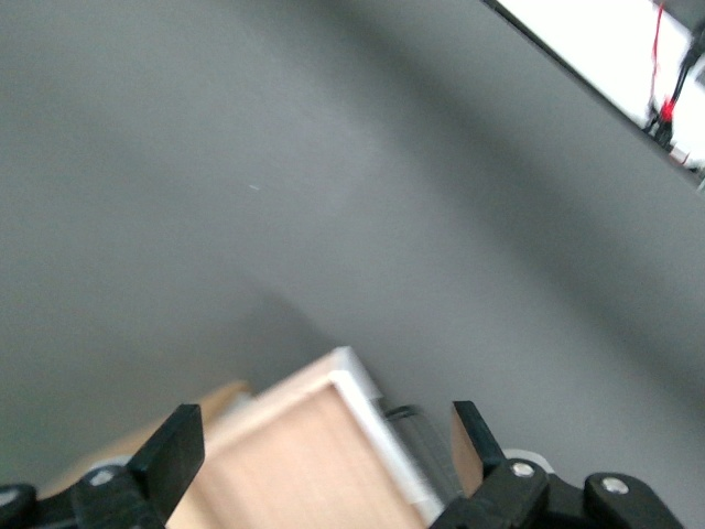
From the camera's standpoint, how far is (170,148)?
0.546 meters

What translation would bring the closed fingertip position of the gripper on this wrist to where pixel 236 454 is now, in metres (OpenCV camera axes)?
(-0.120, 0.139, 0.298)

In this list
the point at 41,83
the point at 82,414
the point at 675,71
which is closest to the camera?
the point at 675,71

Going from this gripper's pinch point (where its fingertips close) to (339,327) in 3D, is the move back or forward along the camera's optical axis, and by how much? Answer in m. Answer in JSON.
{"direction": "forward", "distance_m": 0.394}

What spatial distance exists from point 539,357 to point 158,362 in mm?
506

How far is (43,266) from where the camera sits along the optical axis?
0.574 metres

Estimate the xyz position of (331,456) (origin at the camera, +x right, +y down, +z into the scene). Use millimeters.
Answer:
(-26, 198, 450)

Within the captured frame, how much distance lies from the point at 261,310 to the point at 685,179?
0.550 meters

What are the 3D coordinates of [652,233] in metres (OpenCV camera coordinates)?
(0.365, -0.045, 0.521)

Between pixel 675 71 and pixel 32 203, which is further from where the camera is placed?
pixel 32 203

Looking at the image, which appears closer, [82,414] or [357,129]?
[357,129]

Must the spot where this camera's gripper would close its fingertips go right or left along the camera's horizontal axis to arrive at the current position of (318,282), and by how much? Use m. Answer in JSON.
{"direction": "left", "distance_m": 0.038}

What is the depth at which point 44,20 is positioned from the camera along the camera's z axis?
1.766 feet

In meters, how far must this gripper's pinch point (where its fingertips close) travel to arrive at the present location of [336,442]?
0.307

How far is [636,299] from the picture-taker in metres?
0.531

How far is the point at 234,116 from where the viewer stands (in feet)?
1.762

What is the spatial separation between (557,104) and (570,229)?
0.501 feet

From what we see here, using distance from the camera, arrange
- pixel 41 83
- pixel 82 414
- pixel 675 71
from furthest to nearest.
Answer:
pixel 82 414 > pixel 41 83 > pixel 675 71

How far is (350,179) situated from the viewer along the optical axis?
0.537 m

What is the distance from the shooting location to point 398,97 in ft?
1.716

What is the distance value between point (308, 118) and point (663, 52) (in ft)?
1.403

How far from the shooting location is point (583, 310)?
0.536 m

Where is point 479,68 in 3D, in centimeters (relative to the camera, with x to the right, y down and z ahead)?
(15.0, -24.2, 51.3)

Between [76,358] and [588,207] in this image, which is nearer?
[588,207]

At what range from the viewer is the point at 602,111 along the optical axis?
510 millimetres

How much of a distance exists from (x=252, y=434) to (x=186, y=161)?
346 mm

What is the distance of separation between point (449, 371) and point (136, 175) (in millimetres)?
482
